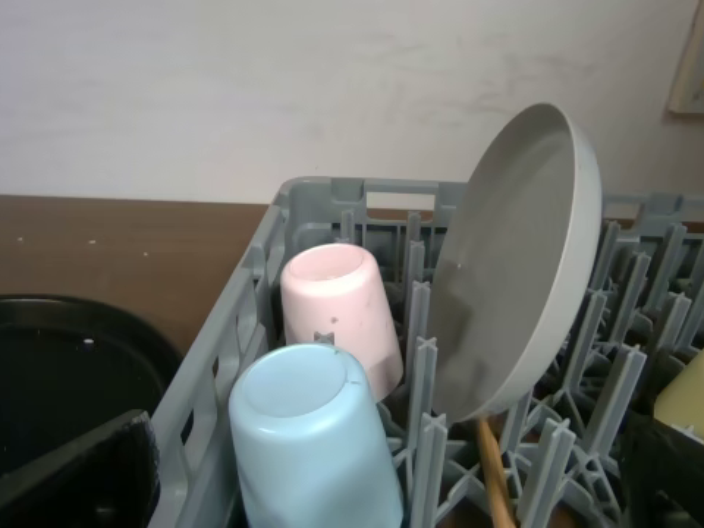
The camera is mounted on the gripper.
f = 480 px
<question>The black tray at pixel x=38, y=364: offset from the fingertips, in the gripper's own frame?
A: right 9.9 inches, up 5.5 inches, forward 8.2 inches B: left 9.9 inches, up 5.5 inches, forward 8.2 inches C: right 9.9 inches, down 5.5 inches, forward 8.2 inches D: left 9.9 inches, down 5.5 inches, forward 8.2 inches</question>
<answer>D</answer>
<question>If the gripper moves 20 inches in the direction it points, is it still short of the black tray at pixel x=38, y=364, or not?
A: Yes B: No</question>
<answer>B</answer>
